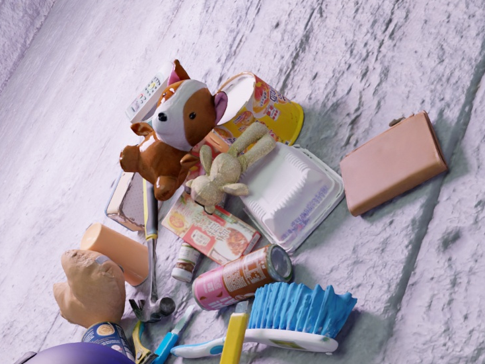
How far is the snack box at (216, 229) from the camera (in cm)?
94.9
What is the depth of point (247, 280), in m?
0.833
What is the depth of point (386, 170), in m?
0.770
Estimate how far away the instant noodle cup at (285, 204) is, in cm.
89.7
